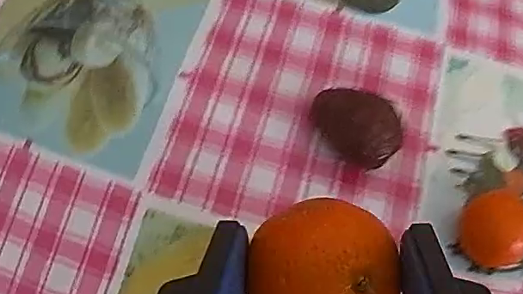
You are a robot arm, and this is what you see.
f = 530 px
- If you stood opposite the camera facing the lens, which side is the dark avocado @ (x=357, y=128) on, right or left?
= left
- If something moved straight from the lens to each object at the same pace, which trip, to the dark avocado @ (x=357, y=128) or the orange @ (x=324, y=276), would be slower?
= the dark avocado
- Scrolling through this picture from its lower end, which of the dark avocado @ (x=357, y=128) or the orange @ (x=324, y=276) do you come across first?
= the orange
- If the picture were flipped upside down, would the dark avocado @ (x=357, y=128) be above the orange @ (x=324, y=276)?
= no
